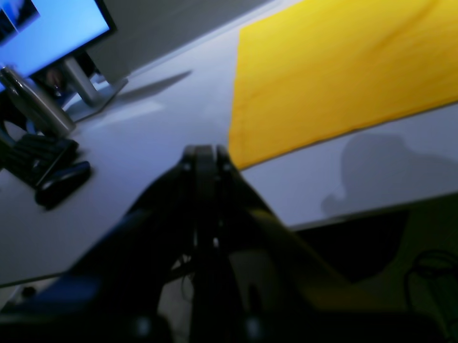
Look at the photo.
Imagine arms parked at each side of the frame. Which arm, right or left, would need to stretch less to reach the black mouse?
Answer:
left
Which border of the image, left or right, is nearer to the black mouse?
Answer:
left
